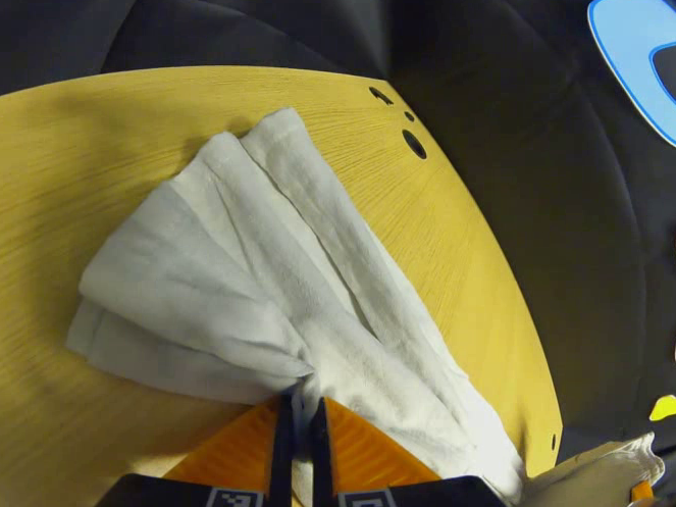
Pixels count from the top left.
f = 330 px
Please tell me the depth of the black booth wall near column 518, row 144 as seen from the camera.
About 43.8 centimetres from the camera.

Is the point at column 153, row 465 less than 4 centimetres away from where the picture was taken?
no

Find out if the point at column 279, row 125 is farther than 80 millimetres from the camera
yes

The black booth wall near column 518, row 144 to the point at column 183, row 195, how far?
I get 50.0 centimetres.

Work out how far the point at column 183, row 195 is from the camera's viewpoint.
That's 13.3 centimetres.

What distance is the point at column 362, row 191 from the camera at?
I'd estimate 26.6 centimetres.

